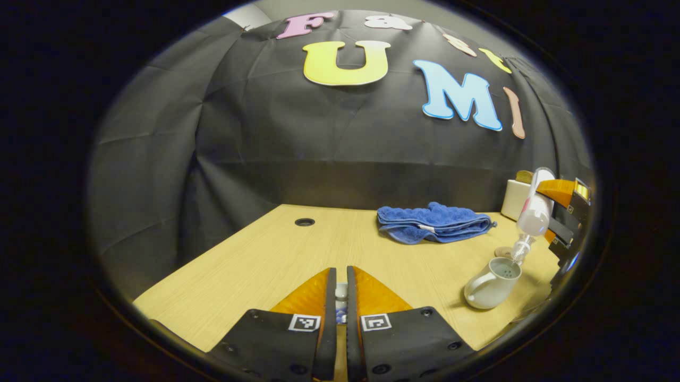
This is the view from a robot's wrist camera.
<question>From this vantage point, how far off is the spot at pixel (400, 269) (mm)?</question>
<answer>~269 millimetres.</answer>
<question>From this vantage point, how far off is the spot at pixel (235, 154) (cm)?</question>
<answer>~52.8 centimetres.</answer>
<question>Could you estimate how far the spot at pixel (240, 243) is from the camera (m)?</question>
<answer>~0.321 metres.</answer>
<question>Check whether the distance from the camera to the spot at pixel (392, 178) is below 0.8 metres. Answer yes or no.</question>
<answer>Yes.</answer>
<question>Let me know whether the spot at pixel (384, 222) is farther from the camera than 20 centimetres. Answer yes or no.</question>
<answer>Yes.</answer>
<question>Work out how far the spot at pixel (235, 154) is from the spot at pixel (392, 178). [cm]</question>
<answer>~57.3 centimetres.</answer>
